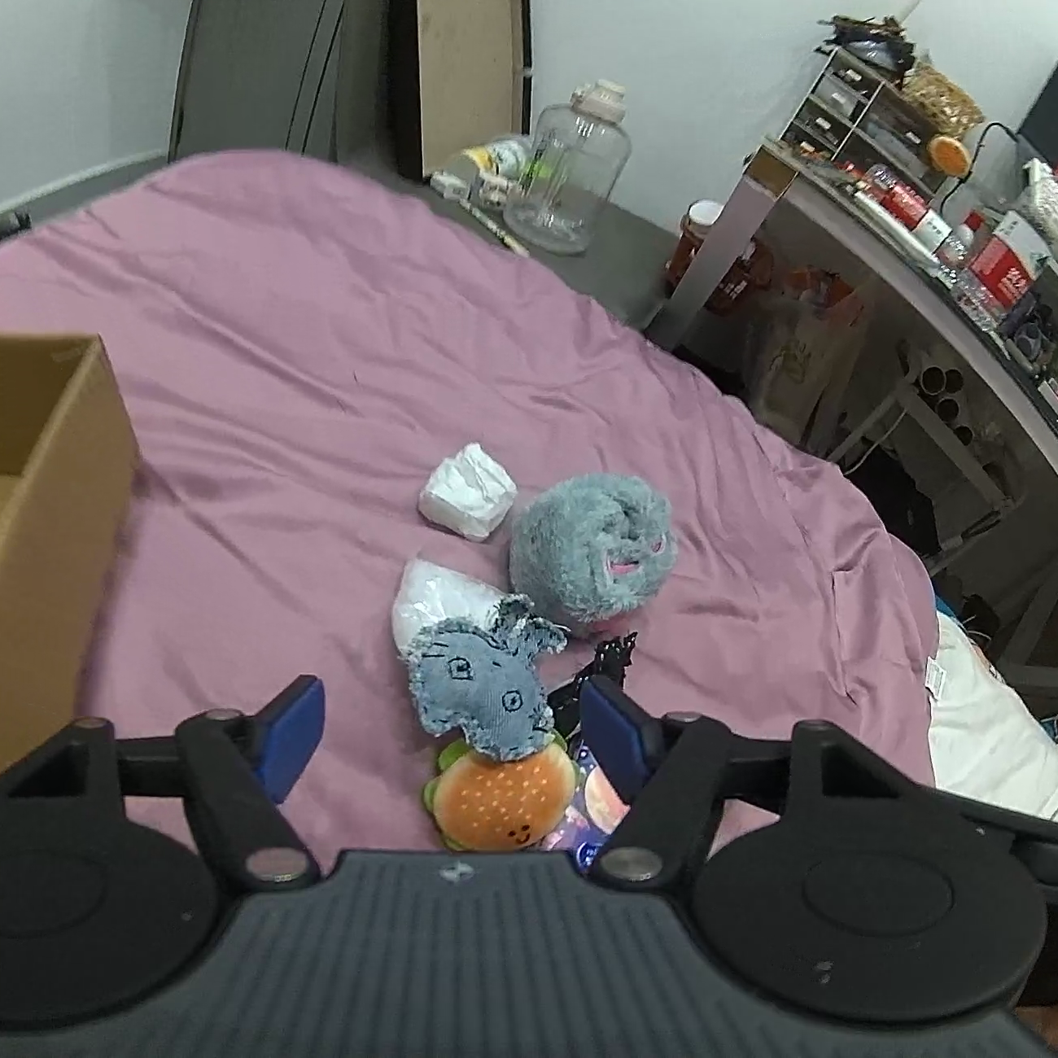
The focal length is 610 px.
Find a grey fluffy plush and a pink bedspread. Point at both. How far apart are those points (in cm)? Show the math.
Grey fluffy plush: at (594, 541), depth: about 28.4 cm
Pink bedspread: at (309, 339), depth: about 39.7 cm
Gap in the image plane: about 21.9 cm
Depth gap = 39.7 - 28.4 = 11.3 cm
Distance = sqrt(gap in the image plane^2 + depth gap^2) = sqrt(21.9^2 + 11.3^2) = 24.6 cm
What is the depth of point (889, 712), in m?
0.359
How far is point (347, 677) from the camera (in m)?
0.265
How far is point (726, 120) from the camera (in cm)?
72.0
